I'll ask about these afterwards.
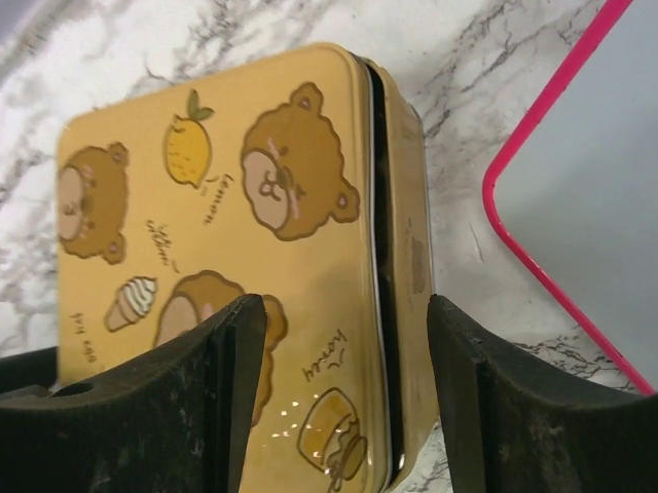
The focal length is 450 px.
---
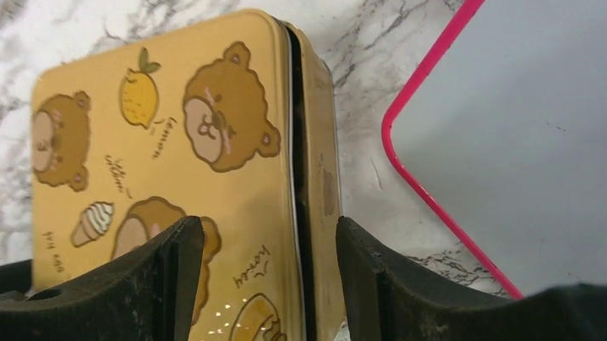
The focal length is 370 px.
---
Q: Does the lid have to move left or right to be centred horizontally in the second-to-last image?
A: Right
